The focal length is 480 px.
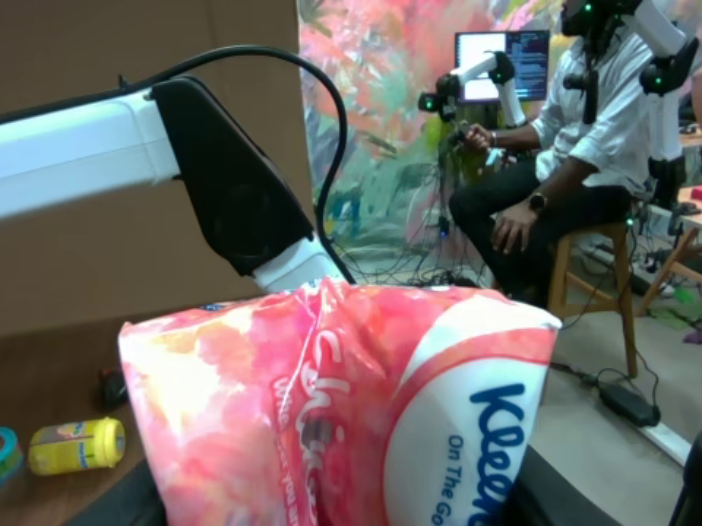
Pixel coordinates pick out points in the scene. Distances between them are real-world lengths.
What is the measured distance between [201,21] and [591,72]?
992mm

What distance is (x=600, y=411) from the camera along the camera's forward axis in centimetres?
158.6

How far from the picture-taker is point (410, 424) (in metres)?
0.067

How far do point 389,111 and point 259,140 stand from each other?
1491mm

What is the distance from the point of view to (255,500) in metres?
0.066

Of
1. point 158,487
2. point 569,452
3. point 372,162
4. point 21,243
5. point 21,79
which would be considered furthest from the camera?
point 372,162

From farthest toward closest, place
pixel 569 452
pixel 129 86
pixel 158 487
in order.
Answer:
pixel 569 452 → pixel 129 86 → pixel 158 487

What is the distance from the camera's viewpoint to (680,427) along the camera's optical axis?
1.497 metres

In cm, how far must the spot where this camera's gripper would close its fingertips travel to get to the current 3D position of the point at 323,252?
25.0

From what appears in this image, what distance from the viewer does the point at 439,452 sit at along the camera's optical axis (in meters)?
0.066

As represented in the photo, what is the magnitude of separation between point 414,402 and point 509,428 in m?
0.013

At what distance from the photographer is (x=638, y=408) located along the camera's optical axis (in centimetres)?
150.0

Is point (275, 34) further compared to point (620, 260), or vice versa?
point (620, 260)

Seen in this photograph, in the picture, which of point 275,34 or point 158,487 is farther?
point 275,34

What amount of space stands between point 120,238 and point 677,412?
1736mm

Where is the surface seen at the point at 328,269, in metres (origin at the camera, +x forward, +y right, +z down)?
(0.343, -0.016, 0.005)

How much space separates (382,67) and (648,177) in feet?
4.085

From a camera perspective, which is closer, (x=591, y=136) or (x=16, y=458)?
(x=16, y=458)

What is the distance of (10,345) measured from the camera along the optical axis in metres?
0.807

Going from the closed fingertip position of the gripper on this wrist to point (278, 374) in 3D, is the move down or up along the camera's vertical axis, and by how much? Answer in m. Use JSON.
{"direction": "up", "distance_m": 0.017}

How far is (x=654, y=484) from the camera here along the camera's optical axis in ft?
4.371

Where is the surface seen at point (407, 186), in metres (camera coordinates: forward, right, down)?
(2.367, 0.279, -0.382)

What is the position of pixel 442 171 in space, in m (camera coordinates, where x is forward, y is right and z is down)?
(2.372, 0.455, -0.456)

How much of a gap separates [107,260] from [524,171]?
1.262 m

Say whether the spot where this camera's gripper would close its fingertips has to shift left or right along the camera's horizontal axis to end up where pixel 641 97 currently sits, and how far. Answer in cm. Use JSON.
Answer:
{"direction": "right", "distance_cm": 69.9}

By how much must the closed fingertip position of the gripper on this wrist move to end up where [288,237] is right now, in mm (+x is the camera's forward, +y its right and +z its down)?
(220, -39, -51)

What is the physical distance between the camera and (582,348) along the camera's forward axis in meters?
1.882
